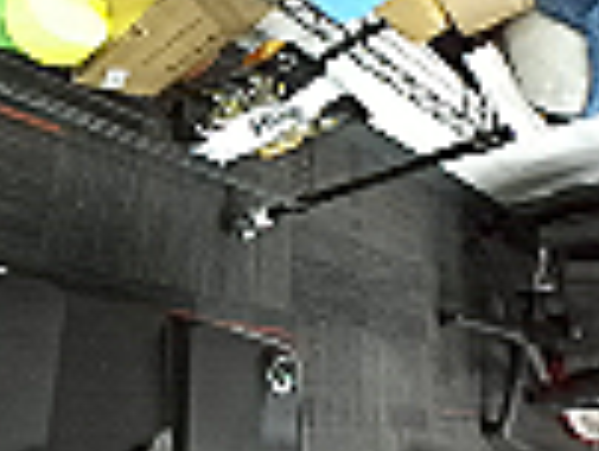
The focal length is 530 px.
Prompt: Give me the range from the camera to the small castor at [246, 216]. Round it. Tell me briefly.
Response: Close to 46 in.

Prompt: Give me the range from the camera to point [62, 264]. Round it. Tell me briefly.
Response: Close to 35 in.

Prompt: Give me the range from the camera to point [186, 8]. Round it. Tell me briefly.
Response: Close to 25 in.

